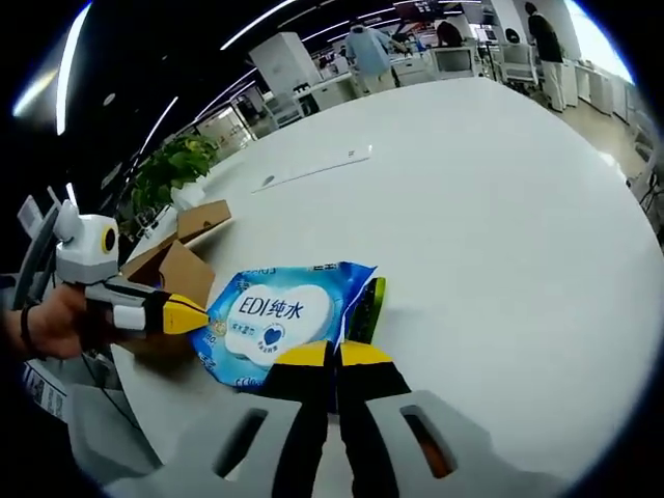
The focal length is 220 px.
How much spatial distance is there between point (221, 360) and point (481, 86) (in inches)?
34.50

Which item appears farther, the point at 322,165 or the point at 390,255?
the point at 322,165

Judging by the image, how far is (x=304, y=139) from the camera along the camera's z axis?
60.4cm

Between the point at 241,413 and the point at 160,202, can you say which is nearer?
the point at 241,413

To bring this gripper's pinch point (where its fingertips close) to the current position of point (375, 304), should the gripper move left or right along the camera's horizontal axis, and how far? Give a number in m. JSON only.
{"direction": "right", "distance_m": 0.023}

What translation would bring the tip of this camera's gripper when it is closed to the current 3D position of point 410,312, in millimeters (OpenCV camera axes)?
(49, -3, 31)

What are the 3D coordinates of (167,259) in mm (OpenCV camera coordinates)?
(-227, 20, 238)

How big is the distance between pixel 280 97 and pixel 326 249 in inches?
127.57

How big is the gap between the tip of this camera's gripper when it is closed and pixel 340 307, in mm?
19

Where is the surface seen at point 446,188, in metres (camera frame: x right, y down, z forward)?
(0.134, -0.067, 0.227)

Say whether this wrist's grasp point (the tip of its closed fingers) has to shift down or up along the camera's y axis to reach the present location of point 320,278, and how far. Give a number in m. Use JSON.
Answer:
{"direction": "up", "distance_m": 0.031}

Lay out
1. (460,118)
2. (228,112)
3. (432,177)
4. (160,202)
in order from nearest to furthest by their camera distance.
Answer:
(432,177), (460,118), (160,202), (228,112)

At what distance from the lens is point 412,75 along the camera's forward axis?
1.853 m

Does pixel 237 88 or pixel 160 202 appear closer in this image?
pixel 160 202

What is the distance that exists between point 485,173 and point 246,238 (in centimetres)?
36.9

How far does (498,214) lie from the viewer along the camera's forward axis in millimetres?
173

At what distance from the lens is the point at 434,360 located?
0.413ft

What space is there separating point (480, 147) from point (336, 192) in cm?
23.6

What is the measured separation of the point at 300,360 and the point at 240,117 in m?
6.511

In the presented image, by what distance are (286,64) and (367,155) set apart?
17.157 ft

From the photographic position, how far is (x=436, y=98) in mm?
457

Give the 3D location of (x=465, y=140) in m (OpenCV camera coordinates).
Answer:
(0.212, -0.168, 0.274)

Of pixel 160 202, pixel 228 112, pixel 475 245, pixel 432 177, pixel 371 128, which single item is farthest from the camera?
pixel 228 112

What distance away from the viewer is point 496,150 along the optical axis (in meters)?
0.230

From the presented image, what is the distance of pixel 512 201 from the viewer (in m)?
0.172

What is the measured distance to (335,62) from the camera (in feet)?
11.607

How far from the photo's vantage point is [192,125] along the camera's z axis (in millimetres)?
4534
